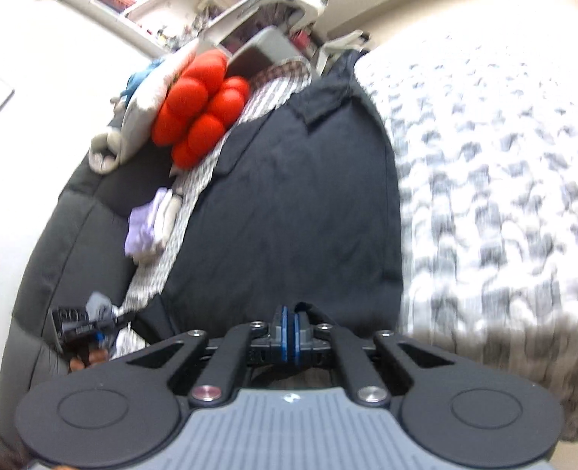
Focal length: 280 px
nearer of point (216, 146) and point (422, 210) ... point (422, 210)
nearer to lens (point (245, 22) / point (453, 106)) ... point (453, 106)
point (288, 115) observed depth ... 48 centimetres
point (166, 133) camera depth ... 78 centimetres
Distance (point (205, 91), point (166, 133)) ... 18 centimetres
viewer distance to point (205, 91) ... 74 centimetres
